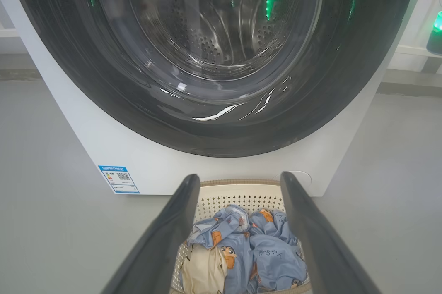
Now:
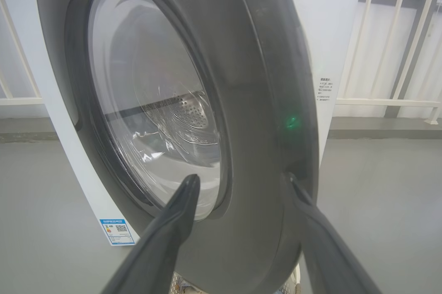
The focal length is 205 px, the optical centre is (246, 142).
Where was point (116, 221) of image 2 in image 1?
[116, 169]
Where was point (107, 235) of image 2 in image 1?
[109, 183]
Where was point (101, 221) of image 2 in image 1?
[100, 167]
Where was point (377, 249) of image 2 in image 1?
[403, 216]
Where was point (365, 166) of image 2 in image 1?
[395, 125]
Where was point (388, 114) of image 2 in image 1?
[427, 69]
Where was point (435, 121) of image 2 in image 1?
out of view
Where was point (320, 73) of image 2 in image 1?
out of view
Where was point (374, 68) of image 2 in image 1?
[424, 8]
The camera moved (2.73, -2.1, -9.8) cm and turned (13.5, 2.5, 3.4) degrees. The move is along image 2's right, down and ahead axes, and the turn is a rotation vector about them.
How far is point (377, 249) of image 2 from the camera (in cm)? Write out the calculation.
In image 1: (403, 216)
Lens distortion: too large to triangulate
Estimated depth ~ 59.9 cm
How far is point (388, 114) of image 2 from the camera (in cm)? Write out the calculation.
In image 1: (427, 69)
Lens distortion: too large to triangulate
Estimated depth ~ 149.2 cm
